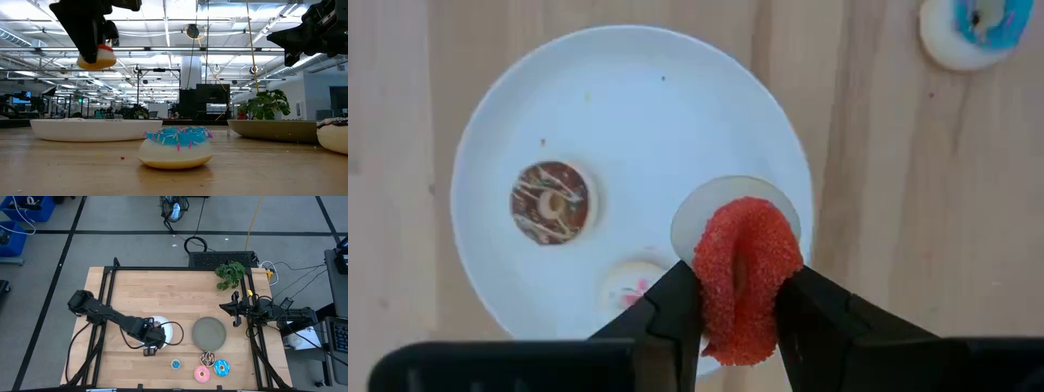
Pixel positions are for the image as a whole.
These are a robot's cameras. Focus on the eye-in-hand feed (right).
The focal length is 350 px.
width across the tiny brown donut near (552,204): 4.3 cm.
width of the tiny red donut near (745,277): 2.3 cm.
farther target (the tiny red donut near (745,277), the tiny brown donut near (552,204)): The tiny brown donut.
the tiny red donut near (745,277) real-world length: 4.6 cm.
